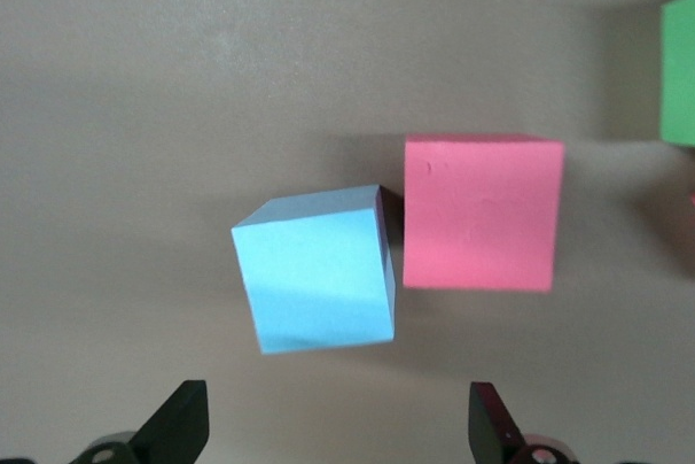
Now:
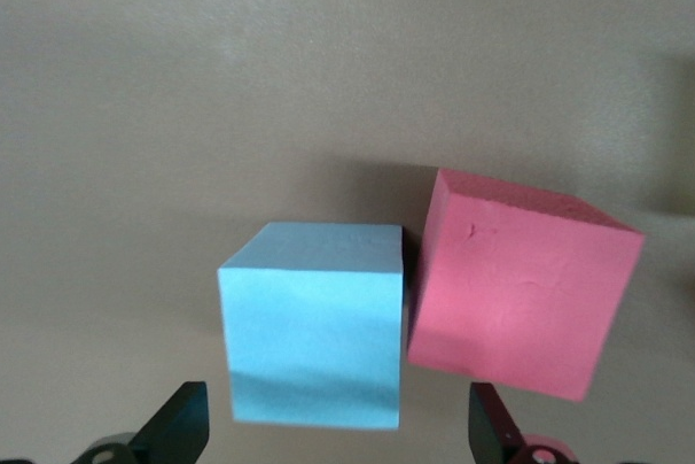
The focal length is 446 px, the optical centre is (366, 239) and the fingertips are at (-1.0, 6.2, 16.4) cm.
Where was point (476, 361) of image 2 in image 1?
[456, 272]
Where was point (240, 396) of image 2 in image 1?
[264, 332]
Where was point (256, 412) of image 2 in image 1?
[278, 344]
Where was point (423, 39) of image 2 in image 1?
[383, 15]
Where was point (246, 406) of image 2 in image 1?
[269, 340]
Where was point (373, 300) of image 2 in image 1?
[355, 233]
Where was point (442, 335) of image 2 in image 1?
[425, 257]
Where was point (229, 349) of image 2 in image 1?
[250, 294]
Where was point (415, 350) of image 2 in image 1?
[407, 274]
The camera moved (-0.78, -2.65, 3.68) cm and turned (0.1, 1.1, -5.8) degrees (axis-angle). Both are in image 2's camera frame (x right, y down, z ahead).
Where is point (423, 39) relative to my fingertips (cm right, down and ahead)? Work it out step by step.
Match in image 1: (383, 15)
Lens distortion: small
With the camera's turn undone = (383, 15) rotated by (-0.1, -1.1, 5.8) degrees = (397, 19)
Disparity in x = 397 - 423 = -26 px
Pixels from centre = 397 - 366 = 31 px
Depth = (focal length * move right - pixels from centre * move ahead) / disparity = (446 * (-0.78) - 31 * 3.68) / (-26) = (-347.88 - 114.08) / (-26) = -461.96 / (-26) = 17.8 cm
Right of the camera = (x - centre x) * depth / focal length = (423 - 366) * 17.8 / 446 = 2.3 cm
Down from the camera = (y - centre y) * depth / focal length = (39 - 239) * 17.8 / 446 = -8.0 cm
Offset = (right, down, depth) - fingertips = (2.3, -8.0, 17.8) - (-1.0, 6.2, 16.4) = (3.3, -14.2, 1.4) cm
Between the fingers? no
